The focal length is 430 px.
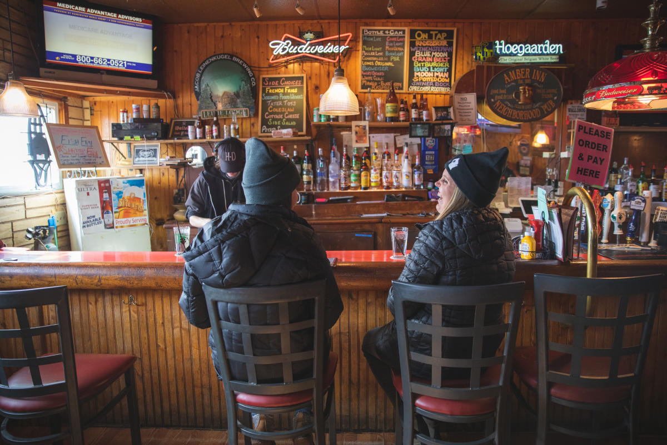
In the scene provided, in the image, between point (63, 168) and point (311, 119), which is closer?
point (63, 168)

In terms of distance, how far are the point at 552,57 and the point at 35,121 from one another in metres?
5.30

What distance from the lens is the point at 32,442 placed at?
5.22 ft

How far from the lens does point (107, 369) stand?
1.76 metres

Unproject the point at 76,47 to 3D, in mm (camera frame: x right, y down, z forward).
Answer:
(-2452, -1668, 4090)

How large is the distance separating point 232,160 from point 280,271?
177 cm

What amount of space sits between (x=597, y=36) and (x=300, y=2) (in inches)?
130

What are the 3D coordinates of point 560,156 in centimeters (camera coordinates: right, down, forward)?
(256, -75, 484)

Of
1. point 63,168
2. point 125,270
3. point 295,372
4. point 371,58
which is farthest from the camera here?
point 371,58

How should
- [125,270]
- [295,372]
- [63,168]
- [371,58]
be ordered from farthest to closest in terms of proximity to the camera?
[371,58] → [63,168] → [125,270] → [295,372]

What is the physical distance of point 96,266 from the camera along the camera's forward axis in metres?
2.09

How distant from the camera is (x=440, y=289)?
127cm

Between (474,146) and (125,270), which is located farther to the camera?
(474,146)

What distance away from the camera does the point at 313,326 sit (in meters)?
1.42

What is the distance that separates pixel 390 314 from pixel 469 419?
81 centimetres

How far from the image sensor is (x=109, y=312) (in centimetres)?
228

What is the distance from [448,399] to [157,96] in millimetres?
4630

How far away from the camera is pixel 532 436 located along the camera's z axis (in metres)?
2.22

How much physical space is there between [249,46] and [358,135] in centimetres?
164

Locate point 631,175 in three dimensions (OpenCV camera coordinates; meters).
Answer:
(3.27, -0.52, 4.70)

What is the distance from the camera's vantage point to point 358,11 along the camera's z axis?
454 cm

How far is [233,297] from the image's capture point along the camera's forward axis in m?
1.31
